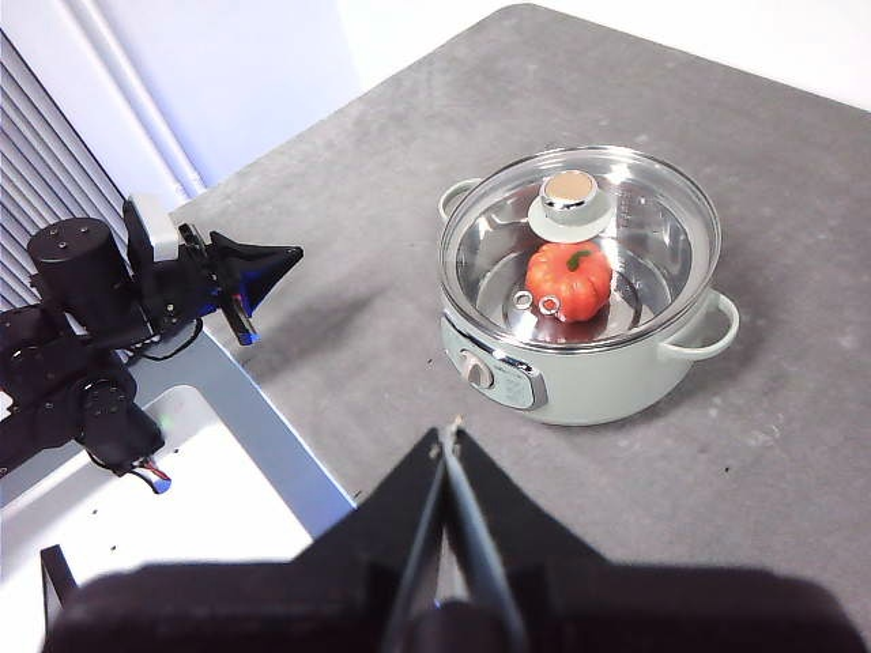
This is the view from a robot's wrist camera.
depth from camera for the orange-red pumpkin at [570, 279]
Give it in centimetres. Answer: Roughly 55.1 centimetres from the viewpoint.
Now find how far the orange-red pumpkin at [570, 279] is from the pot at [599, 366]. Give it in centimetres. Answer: Best guess: 10.4 centimetres.
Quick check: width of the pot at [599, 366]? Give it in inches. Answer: It measures about 9.3 inches.
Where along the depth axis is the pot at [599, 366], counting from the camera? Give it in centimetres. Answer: It's roughly 47.8 centimetres from the lens.
